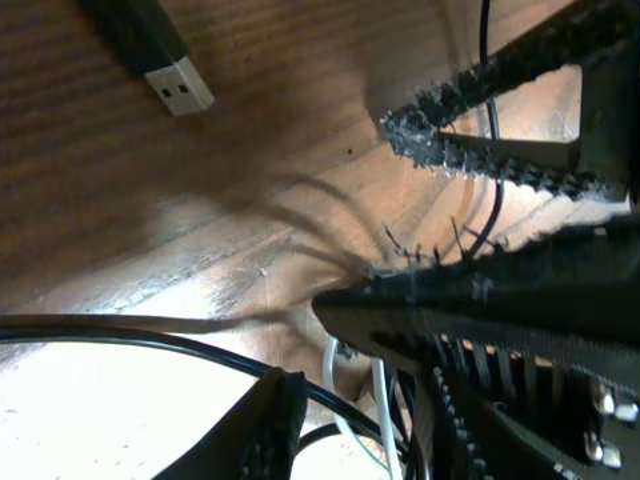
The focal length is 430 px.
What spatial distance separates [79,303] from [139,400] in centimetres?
3.4

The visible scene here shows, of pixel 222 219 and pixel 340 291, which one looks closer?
pixel 340 291

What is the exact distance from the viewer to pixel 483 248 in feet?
0.669

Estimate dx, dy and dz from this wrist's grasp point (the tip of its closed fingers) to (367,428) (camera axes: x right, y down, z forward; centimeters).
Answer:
(1.0, 4.0, 7.3)

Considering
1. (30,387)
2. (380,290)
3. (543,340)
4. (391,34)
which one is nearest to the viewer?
(543,340)

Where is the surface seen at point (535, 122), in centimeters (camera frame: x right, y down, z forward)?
(10.7, -5.9, 20.5)

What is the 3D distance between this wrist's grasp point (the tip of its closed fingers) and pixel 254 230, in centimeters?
6.2

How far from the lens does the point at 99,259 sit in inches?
4.51

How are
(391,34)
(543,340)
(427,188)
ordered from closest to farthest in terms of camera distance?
(543,340) → (391,34) → (427,188)

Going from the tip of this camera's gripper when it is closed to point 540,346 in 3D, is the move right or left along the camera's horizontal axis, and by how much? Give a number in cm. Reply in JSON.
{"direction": "right", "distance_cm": 2.4}

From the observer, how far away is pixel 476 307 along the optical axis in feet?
0.222

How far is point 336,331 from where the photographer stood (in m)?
0.108

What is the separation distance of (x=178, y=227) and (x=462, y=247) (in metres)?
0.126

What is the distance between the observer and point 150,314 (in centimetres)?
12.4

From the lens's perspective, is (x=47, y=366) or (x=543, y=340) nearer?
(x=543, y=340)

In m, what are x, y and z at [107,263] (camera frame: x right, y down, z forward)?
(-0.054, 0.006, 0.116)

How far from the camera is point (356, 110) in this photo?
146 millimetres

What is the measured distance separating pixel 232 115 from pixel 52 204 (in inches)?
1.95

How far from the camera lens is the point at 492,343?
7.1 centimetres

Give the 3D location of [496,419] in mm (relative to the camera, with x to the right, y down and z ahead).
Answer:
(29, 29, 68)

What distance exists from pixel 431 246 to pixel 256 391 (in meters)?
0.119

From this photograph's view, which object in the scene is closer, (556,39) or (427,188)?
(556,39)

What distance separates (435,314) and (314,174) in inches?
3.11

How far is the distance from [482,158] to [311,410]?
0.111 metres

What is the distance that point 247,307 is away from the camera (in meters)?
0.141

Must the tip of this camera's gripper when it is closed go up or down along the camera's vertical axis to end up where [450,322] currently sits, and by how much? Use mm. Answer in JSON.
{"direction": "up", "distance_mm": 19}

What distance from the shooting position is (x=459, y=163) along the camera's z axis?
0.471 feet
